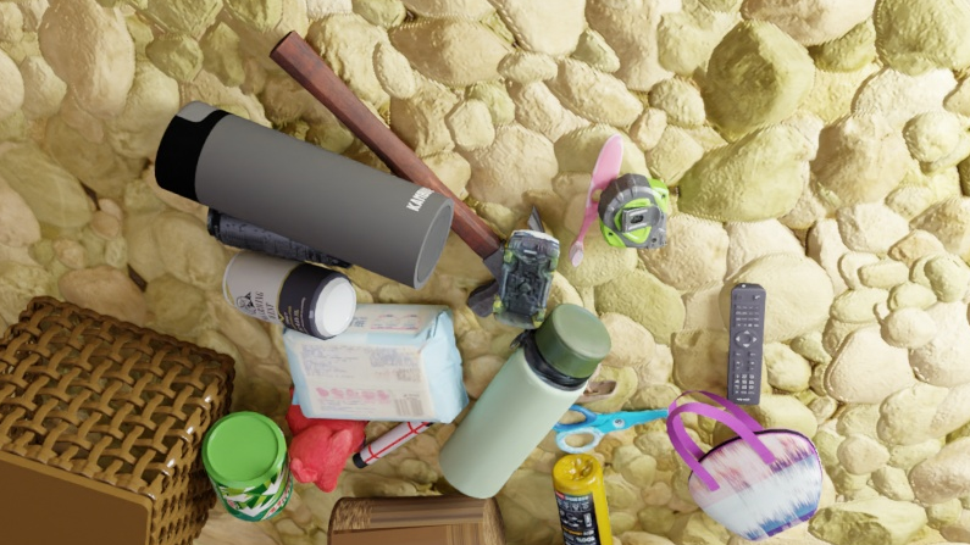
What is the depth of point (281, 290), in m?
1.010
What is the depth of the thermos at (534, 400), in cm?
109.0
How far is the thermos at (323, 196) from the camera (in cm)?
94.9
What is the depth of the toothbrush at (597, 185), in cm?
96.7
